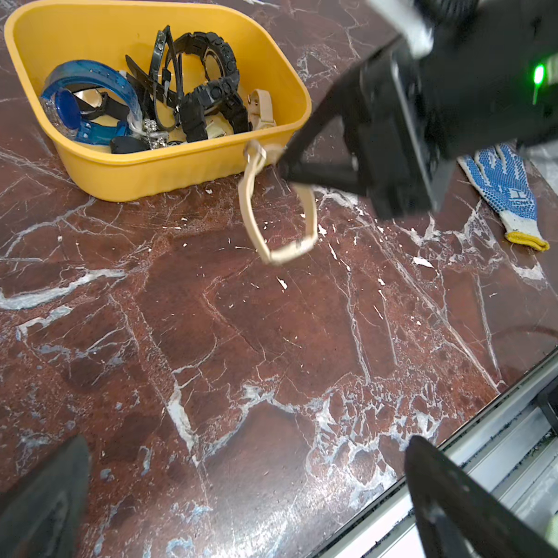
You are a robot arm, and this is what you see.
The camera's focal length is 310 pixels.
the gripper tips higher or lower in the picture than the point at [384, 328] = lower
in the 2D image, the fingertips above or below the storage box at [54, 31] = below
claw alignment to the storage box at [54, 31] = left by 16.7 cm, then up by 14.4 cm
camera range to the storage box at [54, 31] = 26.7 cm
